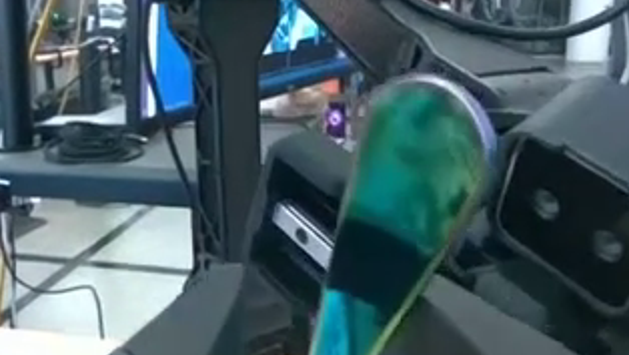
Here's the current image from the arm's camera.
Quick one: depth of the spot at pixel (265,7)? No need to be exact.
about 45 centimetres
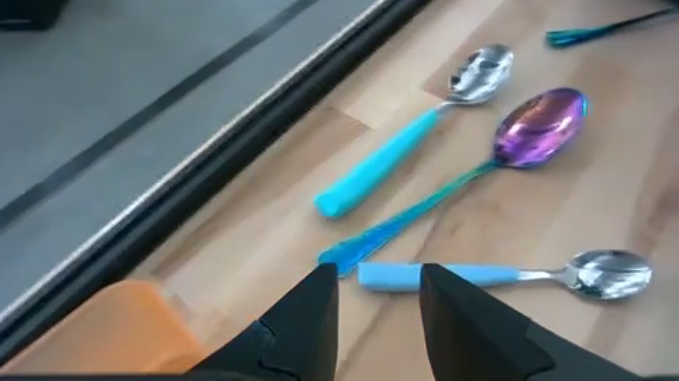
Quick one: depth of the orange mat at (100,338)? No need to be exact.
about 19 centimetres
